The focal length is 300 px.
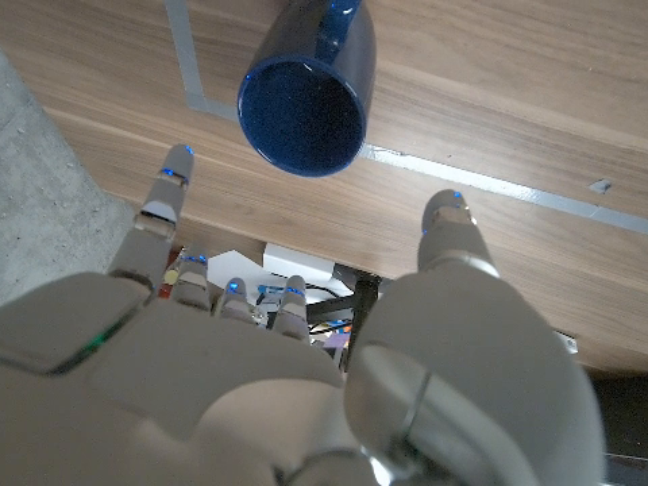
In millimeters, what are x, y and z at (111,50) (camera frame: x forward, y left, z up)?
(289, 214, 179)

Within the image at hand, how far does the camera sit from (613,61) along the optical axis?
9.17 inches

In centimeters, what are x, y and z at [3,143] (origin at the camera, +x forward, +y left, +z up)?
(34.0, 39.4, 11.3)

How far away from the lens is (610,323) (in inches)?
21.34

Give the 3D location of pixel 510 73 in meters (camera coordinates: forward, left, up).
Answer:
(0.249, -0.145, 0.122)

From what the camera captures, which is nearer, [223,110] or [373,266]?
[223,110]

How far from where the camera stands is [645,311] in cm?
48.9

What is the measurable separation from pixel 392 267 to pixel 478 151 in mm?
254

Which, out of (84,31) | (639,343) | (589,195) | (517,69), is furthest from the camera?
(639,343)

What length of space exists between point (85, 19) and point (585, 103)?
17.33 inches

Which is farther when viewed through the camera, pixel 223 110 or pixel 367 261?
pixel 367 261

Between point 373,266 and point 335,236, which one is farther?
point 373,266

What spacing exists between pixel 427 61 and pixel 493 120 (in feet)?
0.273

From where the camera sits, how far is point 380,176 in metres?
0.361

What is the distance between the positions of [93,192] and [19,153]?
0.490 feet

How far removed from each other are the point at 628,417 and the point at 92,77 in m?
1.191

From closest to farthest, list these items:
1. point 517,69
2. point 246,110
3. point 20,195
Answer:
point 246,110 < point 517,69 < point 20,195

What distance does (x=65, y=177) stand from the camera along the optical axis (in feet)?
1.454

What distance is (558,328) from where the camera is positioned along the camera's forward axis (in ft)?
1.954

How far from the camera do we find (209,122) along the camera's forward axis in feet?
1.114

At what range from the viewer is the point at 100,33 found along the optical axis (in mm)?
276

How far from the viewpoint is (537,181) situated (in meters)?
0.329

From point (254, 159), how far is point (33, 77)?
0.272 m
